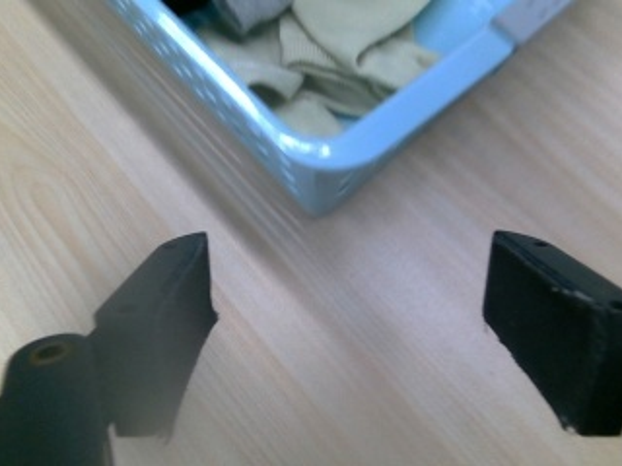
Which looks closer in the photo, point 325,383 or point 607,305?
point 607,305

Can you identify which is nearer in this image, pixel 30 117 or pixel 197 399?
pixel 197 399

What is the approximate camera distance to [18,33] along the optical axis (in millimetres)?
215

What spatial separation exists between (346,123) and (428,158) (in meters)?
0.04

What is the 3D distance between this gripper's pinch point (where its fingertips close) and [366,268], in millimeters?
69

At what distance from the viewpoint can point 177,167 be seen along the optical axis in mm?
193

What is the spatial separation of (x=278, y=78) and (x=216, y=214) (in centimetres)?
6.4

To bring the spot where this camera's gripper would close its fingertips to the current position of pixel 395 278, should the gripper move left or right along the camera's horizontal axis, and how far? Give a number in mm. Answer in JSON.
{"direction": "right", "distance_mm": 27}

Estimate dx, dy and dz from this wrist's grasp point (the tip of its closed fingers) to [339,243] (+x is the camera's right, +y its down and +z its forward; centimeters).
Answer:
(0.4, -0.2, 7.0)

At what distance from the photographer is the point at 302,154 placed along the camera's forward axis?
10.2cm

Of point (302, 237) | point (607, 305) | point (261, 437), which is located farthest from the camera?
point (302, 237)

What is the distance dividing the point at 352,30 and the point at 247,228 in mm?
98

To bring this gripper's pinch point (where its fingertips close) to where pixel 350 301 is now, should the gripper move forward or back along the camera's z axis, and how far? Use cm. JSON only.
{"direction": "forward", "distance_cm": 6.4}

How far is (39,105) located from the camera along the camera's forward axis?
0.20m

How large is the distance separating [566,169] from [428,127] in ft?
0.21

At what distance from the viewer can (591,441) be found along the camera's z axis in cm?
16.0

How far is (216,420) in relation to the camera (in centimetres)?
16.5

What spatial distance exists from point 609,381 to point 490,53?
83 millimetres

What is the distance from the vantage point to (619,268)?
17.7 cm

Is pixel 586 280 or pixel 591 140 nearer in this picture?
pixel 586 280

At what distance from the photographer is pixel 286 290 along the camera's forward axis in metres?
0.18

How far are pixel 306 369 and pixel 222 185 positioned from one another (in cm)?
8.8

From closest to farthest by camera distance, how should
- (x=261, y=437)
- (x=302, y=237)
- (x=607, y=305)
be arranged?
1. (x=607, y=305)
2. (x=261, y=437)
3. (x=302, y=237)

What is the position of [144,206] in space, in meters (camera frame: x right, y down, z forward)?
(-0.074, -0.012, 0.189)

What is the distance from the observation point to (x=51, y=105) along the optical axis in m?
0.20

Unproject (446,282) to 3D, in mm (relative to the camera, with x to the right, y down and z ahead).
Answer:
(57, 21, 177)

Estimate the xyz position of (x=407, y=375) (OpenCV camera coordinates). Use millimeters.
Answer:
(38, 57, 168)
